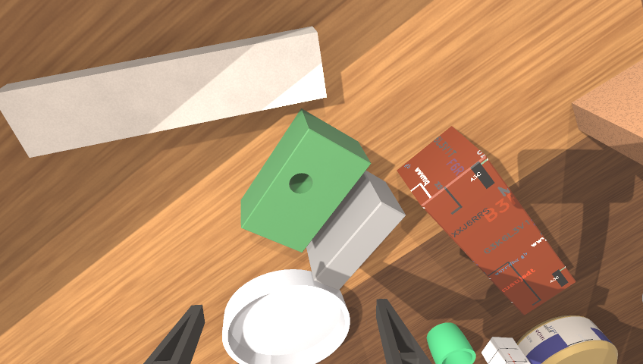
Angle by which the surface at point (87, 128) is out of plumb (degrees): 90
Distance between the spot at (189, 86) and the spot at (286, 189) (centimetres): 6.9
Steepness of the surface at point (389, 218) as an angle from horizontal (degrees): 0
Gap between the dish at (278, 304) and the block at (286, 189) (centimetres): 3.7
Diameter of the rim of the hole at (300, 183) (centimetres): 1.3
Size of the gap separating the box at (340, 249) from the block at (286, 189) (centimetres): 1.2
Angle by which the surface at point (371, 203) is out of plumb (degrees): 0
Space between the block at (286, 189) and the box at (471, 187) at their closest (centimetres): 3.3
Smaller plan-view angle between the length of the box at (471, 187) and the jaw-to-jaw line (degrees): 50
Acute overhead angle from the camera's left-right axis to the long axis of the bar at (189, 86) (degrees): 8
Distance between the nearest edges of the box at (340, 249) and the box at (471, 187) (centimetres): 1.0
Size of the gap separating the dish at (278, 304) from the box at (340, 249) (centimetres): 2.0
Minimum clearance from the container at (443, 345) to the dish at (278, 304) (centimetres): 8.1
